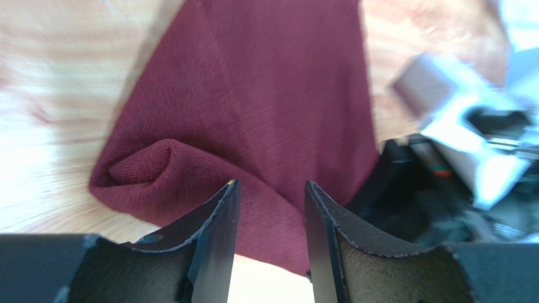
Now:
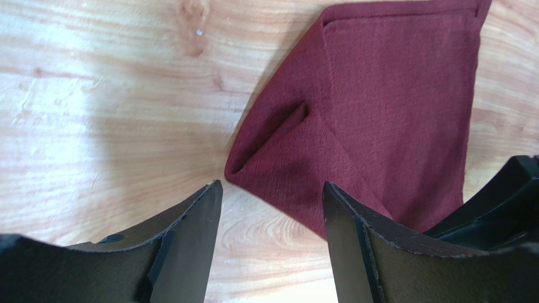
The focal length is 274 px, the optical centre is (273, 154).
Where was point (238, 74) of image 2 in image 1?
[66, 100]
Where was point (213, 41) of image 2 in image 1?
[18, 67]
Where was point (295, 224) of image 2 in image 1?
hidden
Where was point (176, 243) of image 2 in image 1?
on the gripper
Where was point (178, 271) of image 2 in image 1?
on the gripper
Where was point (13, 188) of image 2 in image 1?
out of view
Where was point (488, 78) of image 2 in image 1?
[367, 64]
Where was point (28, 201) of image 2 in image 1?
out of view
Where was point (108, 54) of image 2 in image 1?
out of view
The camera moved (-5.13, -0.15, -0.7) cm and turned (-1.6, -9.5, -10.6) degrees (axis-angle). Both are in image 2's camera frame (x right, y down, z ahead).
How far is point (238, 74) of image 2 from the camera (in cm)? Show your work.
In image 1: (66, 100)
Lens distortion: small
Corrected for the turn = (66, 100) rotated by (1.6, 9.5, 10.6) degrees = (141, 68)
Parallax in x = 141 − 238 = -97 px
Pixels from centre = 141 − 273 = -132 px
Depth = (focal length × move right − pixels from centre × move ahead) / parallax = (274 × (-5.13) − (-132) × (-0.7)) / (-97) = (-1405.62 − 92.4) / (-97) = -1498.02 / (-97) = 15.4 cm
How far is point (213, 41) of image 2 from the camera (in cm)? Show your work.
In image 1: (18, 67)
Lens distortion: small
Corrected for the turn = (18, 67) rotated by (1.6, 9.5, 10.6) degrees = (108, 33)
Parallax in x = 108 − 213 = -105 px
Pixels from centre = 108 − 273 = -165 px
Depth = (focal length × move right − pixels from centre × move ahead) / parallax = (274 × (-5.13) − (-165) × (-0.7)) / (-105) = (-1405.62 − 115.5) / (-105) = -1521.12 / (-105) = 14.5 cm
